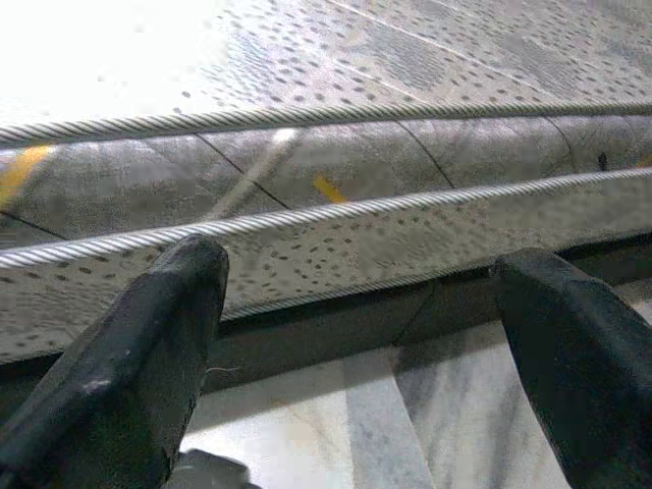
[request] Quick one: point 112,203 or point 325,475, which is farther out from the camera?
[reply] Point 325,475
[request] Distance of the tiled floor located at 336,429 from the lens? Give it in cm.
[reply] 59.2cm
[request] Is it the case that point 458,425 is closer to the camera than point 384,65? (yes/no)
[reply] No
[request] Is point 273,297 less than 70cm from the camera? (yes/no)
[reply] Yes
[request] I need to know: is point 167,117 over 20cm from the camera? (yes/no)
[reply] Yes
